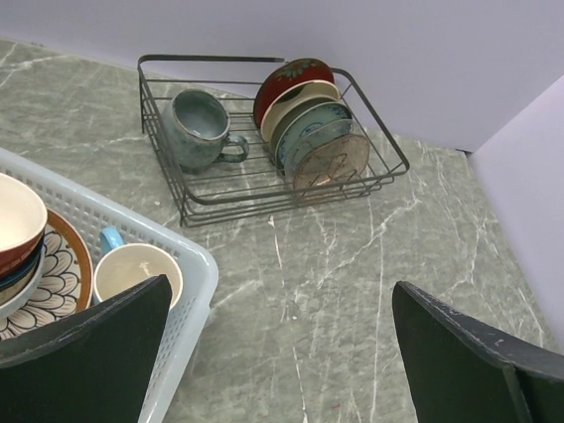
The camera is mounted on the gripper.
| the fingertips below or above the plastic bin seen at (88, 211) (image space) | below |
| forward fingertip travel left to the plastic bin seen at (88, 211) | 20.4 cm |
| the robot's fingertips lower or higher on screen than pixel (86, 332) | higher |
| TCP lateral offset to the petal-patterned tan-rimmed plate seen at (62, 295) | 22.9 cm to the left |
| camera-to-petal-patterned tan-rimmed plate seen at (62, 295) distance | 38.6 cm |
